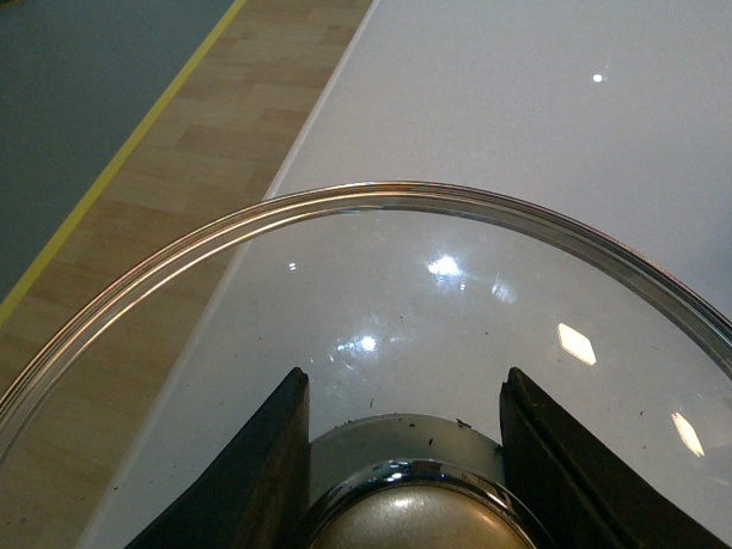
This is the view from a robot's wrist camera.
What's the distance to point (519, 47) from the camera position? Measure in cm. 48.5
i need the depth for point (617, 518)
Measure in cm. 6.2
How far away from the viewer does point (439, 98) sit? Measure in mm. 454
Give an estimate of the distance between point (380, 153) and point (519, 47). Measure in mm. 199
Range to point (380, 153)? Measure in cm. 42.0
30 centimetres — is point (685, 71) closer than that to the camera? No.
